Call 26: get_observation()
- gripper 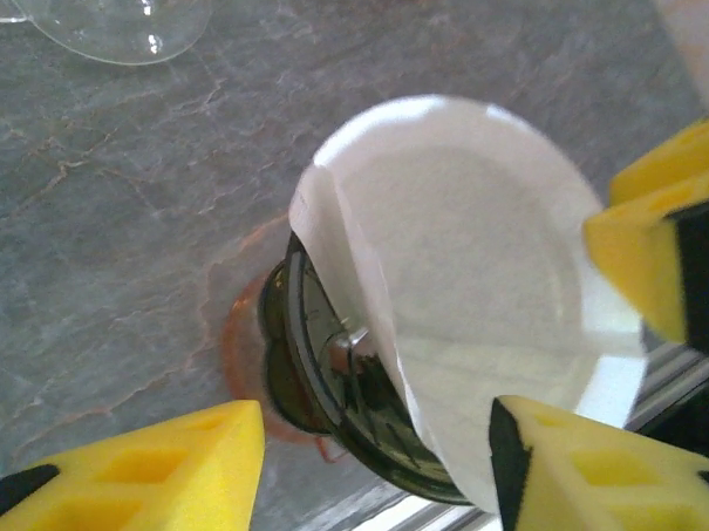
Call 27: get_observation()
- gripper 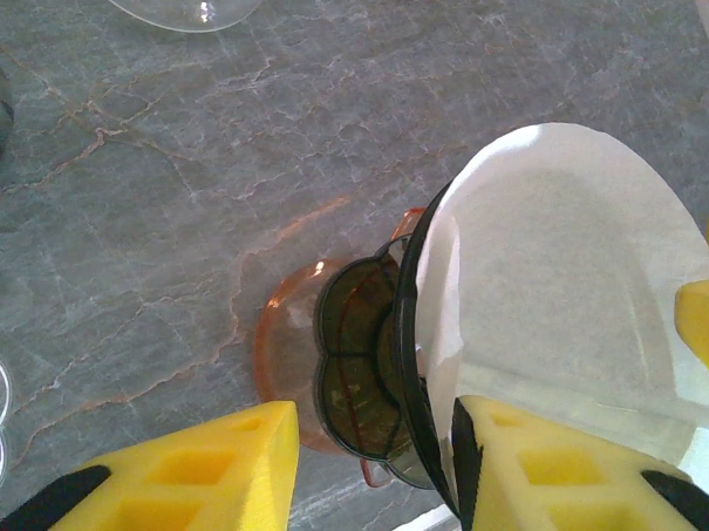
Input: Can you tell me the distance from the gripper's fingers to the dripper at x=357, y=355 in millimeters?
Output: The separation between the fingertips and the dripper at x=357, y=355 measures 76 mm.
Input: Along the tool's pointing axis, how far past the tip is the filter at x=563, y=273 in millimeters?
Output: Along the tool axis, the filter at x=563, y=273 sits beyond the tool tip by 56 mm.
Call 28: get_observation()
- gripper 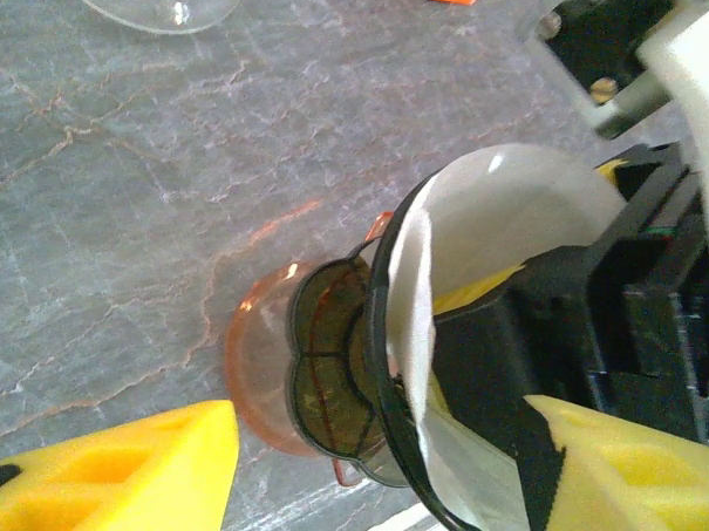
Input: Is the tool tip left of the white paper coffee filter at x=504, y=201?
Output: yep
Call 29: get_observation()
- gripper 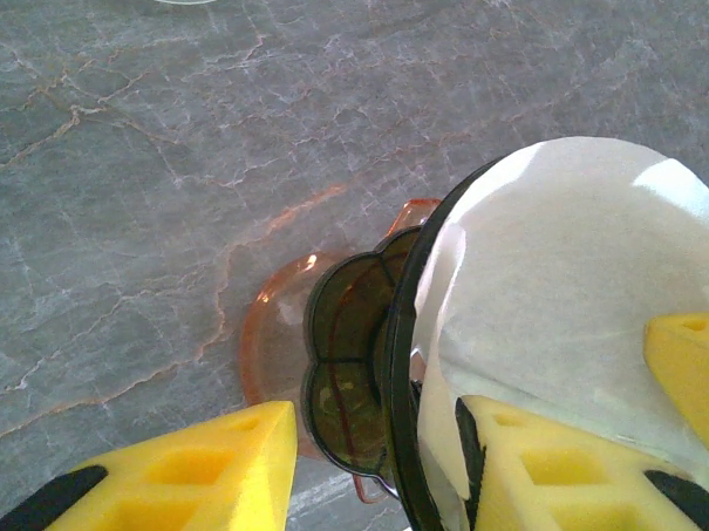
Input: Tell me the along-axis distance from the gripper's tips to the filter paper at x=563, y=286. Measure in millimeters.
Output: The approach-axis offset between the TCP and the filter paper at x=563, y=286 is 36 mm.
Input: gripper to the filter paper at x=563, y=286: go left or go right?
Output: The lateral correction needed for the filter paper at x=563, y=286 is to the right.
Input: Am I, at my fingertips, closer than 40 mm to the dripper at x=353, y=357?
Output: nope
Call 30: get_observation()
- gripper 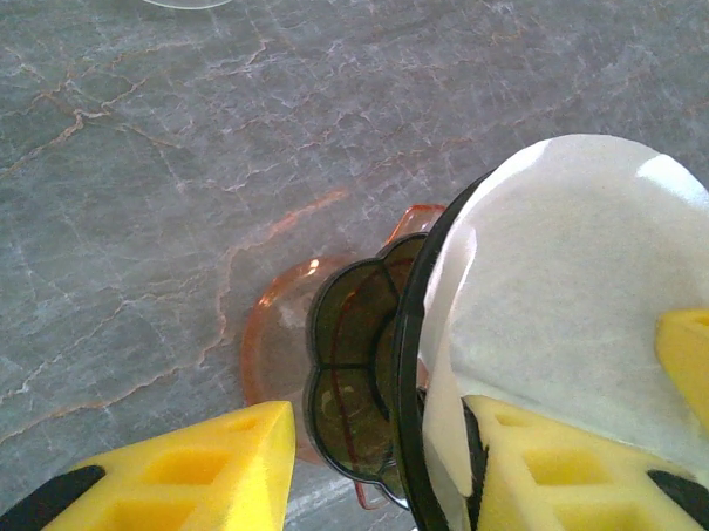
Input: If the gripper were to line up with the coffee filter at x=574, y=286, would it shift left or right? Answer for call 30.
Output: The lateral correction needed for the coffee filter at x=574, y=286 is to the right.
